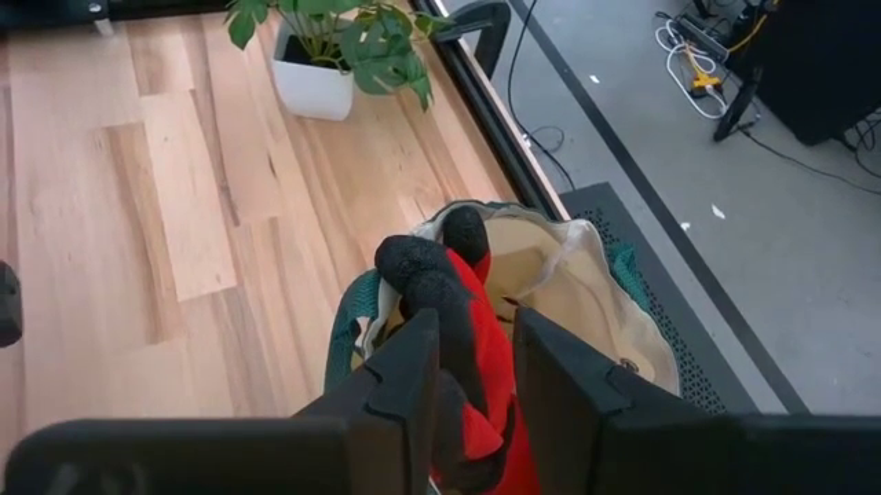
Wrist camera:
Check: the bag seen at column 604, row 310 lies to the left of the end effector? Nope
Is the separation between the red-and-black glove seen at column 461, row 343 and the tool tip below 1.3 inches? Nope
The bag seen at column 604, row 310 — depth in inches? 9.6
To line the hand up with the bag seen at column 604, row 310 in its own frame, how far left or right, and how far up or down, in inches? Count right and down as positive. (3.2, 2.4)
